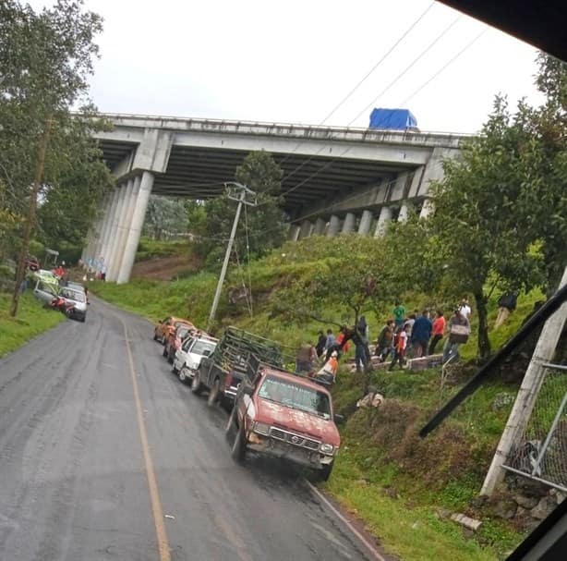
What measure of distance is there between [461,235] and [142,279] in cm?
5947

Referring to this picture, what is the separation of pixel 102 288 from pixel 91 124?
3164 centimetres

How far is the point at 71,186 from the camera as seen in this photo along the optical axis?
4550 centimetres

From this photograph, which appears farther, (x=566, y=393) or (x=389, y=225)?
(x=389, y=225)

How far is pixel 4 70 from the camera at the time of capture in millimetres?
23266

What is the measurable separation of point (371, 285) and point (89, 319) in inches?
1016

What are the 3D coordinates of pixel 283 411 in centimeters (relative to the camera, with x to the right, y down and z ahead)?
(1, 246, 1289)

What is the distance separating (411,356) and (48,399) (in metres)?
11.4

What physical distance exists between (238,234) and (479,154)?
4363 centimetres

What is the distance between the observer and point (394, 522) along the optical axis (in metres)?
10.6

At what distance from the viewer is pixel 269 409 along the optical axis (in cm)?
1272

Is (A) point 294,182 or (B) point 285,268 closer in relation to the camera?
(B) point 285,268

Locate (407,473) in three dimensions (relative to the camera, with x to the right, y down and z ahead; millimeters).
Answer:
(2357, 3663, 13031)

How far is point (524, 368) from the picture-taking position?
15.7 m

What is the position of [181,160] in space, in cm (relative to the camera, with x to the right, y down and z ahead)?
(-1035, -1217, 6962)

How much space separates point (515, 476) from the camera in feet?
35.8

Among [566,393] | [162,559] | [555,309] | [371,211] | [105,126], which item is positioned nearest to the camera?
[555,309]

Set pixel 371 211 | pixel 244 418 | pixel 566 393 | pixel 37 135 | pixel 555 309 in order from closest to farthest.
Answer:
pixel 555 309 < pixel 566 393 < pixel 244 418 < pixel 37 135 < pixel 371 211

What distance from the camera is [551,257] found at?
15.0 metres

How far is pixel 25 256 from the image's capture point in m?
31.7

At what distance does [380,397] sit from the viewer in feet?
55.1

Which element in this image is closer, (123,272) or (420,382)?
(420,382)

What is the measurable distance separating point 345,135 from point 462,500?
44.5m
